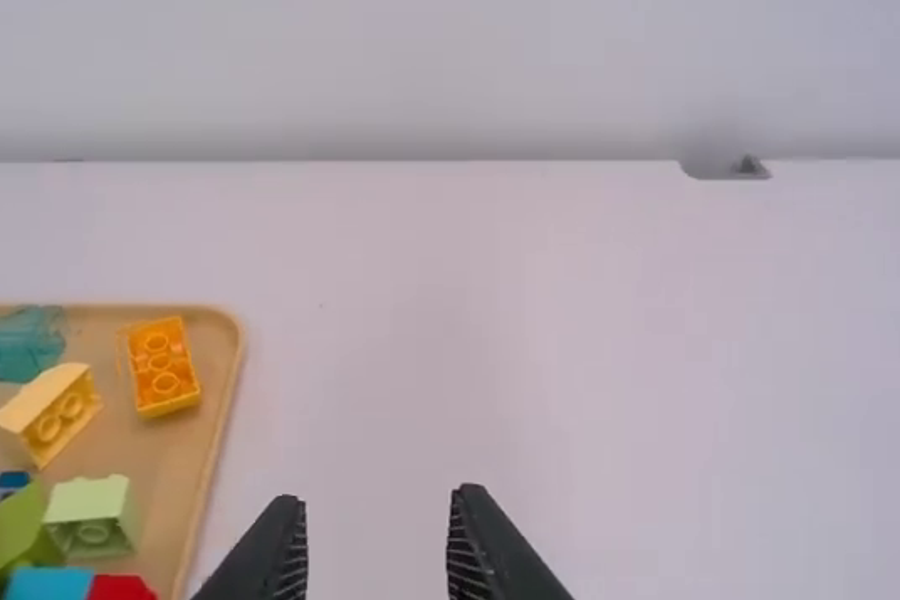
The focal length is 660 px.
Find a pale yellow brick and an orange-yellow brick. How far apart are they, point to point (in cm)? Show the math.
Pale yellow brick: pixel (49, 412), depth ≈ 32.4 cm
Orange-yellow brick: pixel (163, 365), depth ≈ 35.0 cm
Difference across the image ≈ 5.3 cm
Depth difference = 35.0 − 32.4 = 2.6 cm
Straight-line distance = √(difference across the image² + depth difference²) = √(5.3² + 2.6²) = 5.9 cm
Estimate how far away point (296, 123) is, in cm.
56.3
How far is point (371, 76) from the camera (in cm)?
53.6
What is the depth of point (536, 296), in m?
0.419
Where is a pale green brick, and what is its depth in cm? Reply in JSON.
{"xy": [91, 513], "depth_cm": 27.1}
